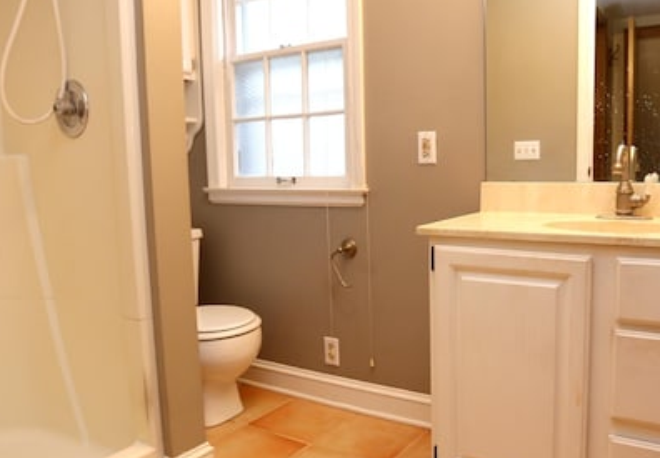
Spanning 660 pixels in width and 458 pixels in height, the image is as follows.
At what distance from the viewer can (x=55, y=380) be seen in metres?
2.14

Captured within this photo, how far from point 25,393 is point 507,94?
6.72ft

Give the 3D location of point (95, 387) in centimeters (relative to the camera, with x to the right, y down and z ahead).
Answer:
(-79, 54, 202)

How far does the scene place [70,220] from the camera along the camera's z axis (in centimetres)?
203

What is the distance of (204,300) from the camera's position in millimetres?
2928

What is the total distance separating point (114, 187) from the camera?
1835mm

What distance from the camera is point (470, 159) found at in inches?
80.2

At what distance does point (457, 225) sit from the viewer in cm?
165

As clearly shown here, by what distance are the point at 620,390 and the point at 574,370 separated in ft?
0.38

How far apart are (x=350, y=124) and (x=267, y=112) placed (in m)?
0.49

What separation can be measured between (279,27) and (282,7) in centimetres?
8

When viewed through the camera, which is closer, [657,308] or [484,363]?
[657,308]

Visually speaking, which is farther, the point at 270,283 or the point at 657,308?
the point at 270,283

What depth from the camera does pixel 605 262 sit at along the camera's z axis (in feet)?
4.56

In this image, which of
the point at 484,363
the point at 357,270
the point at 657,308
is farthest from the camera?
the point at 357,270

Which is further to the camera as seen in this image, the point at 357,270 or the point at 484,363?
the point at 357,270

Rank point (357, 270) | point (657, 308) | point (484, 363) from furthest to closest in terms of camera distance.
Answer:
point (357, 270), point (484, 363), point (657, 308)

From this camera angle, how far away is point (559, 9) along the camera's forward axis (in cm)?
189

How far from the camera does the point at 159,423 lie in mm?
1856

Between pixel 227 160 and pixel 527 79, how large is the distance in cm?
142

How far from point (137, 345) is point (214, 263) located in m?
1.05

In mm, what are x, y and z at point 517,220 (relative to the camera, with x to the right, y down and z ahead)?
(588, -26, 1765)

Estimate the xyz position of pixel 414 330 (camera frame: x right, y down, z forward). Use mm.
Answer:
(334, 399, 2246)
